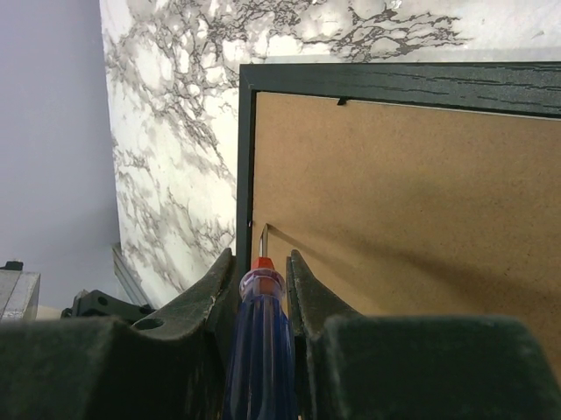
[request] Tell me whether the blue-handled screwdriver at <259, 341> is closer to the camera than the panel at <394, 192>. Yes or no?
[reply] yes
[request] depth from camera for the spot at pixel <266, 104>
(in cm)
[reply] 21.4
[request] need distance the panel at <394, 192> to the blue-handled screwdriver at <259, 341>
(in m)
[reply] 0.092
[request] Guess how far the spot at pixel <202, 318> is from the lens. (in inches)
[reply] 3.1
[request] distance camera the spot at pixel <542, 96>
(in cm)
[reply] 10.8
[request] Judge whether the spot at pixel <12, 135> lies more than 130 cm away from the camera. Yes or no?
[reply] no
